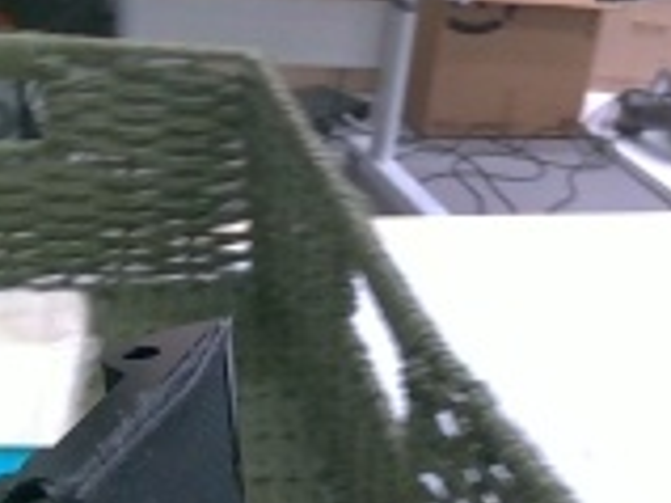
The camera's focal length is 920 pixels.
Checking: how far is pixel x=521, y=133 from my camera right now?
277.0 cm
What's the depth of pixel x=462, y=230 in this frame?
57.8 cm
Please estimate how far pixel x=436, y=437 lies from pixel x=445, y=128.
250.6 cm
I'm checking: pixel x=470, y=357 further than 100 cm from the camera?
no
